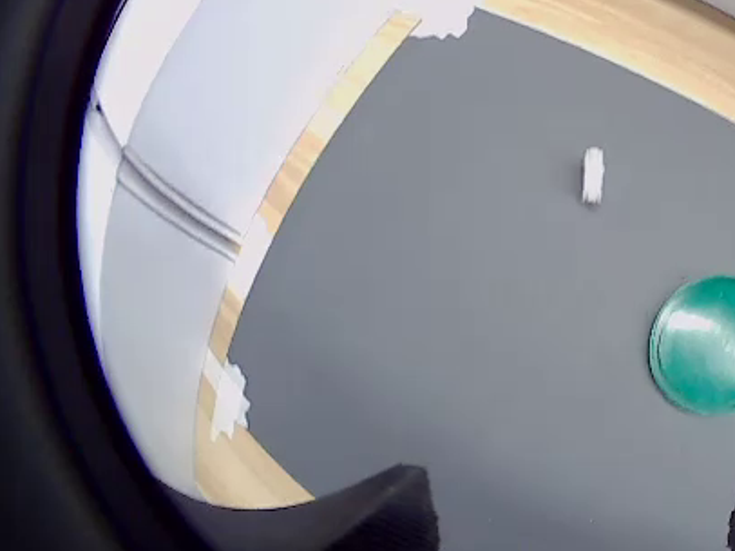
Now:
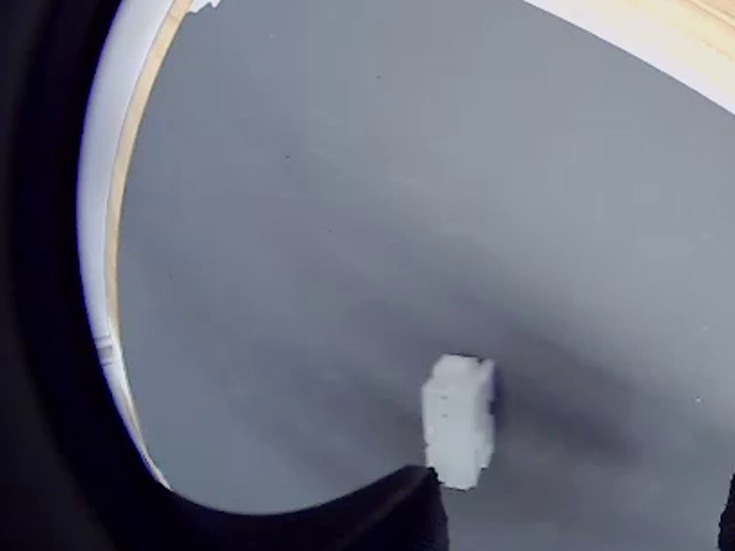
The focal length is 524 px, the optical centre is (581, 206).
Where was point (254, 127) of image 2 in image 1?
[491, 92]
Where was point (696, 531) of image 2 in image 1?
[688, 250]
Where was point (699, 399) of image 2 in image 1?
[676, 181]
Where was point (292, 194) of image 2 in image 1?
[517, 115]
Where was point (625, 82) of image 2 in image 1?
[641, 83]
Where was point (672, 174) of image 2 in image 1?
[658, 109]
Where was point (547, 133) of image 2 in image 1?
[616, 97]
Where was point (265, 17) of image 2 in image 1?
[487, 50]
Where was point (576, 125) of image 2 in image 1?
[626, 95]
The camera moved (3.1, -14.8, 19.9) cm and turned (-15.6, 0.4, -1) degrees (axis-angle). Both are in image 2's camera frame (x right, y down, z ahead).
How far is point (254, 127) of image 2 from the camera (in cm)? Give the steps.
Match in image 1: (491, 92)
Lens distortion: too large to triangulate
Estimated depth ≈ 11.3 cm
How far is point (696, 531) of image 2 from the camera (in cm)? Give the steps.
Match in image 1: (688, 250)
Lens distortion: too large to triangulate
Estimated depth ≈ 10.8 cm
